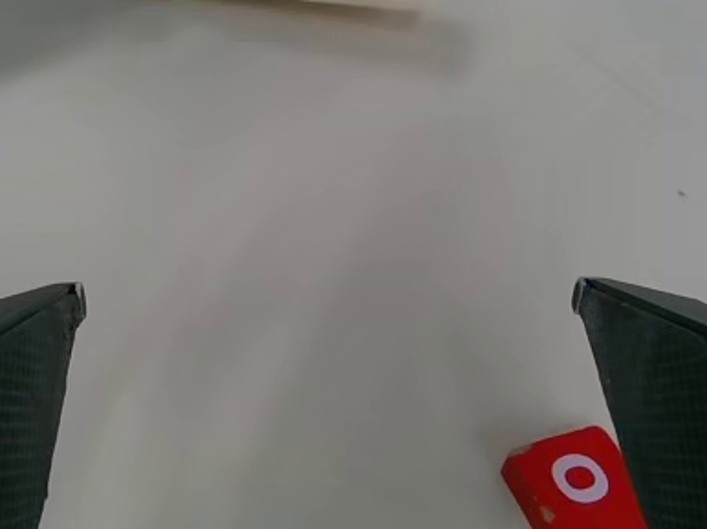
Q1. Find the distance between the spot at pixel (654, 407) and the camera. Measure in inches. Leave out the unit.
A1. 3.4

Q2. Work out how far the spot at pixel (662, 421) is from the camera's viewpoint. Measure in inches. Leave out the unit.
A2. 3.3

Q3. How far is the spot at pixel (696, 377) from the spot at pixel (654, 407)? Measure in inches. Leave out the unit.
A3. 0.4

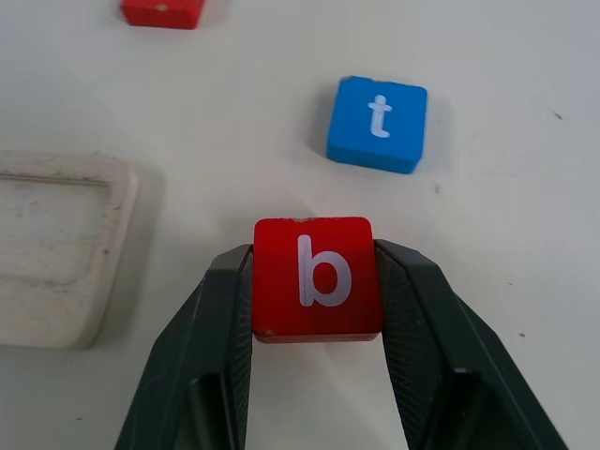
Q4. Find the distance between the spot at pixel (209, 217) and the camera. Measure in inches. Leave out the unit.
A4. 5.0

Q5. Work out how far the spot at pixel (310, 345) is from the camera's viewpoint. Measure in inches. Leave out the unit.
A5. 4.1

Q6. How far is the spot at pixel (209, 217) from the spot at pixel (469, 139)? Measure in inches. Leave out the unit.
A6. 3.9

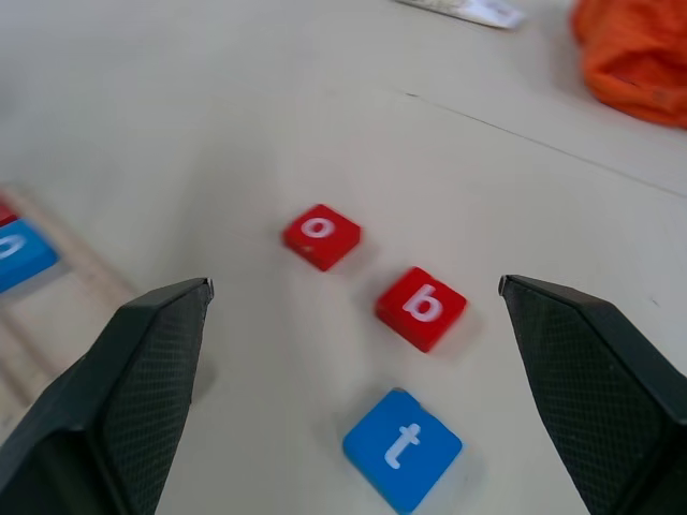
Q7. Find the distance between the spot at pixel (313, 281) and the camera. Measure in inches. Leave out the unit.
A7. 8.2

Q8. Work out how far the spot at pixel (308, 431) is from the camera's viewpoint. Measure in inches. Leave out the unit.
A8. 6.2

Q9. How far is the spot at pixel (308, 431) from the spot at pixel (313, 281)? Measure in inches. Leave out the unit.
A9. 2.9

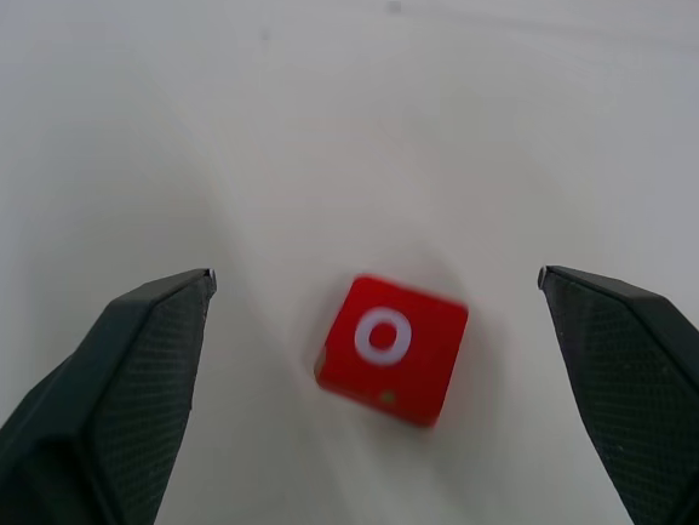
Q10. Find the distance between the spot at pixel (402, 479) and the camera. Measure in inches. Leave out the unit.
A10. 4.2

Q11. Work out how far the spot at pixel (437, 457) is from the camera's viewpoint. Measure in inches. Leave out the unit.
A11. 4.3

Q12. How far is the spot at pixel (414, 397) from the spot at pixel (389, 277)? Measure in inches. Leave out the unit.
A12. 1.5

